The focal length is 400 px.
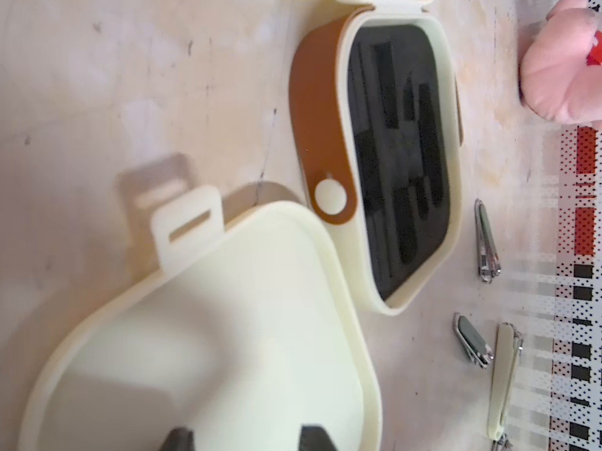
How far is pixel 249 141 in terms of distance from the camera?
0.12m

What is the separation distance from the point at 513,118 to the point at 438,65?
222 mm

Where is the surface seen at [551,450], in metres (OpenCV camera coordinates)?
(0.367, 0.316, 0.660)

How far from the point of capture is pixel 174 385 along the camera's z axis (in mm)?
97

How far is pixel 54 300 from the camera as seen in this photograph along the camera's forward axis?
2.95 inches

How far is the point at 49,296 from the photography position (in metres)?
0.07

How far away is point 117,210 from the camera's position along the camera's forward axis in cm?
8.5

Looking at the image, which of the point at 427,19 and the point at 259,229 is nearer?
the point at 259,229

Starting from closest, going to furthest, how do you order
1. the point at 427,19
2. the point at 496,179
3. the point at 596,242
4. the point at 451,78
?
the point at 427,19 < the point at 451,78 < the point at 496,179 < the point at 596,242

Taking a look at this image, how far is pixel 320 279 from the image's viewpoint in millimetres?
144

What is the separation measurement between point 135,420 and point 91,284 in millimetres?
32

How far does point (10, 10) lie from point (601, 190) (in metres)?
0.75

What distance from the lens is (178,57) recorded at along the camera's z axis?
0.316 feet

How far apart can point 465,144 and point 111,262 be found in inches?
10.02

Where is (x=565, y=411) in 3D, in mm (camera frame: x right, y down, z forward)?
(383, 258, 654)

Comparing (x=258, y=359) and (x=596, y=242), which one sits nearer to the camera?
(x=258, y=359)

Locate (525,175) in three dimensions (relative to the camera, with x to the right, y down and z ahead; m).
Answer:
(0.216, -0.046, 0.429)

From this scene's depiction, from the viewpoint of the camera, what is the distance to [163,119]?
9.4 cm

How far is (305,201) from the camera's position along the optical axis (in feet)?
0.46

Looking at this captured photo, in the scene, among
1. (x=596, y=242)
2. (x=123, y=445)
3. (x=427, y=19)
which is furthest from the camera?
(x=596, y=242)

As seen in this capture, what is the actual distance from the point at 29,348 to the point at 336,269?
98mm

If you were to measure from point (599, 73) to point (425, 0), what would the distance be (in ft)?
0.86

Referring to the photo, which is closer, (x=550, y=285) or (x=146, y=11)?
(x=146, y=11)
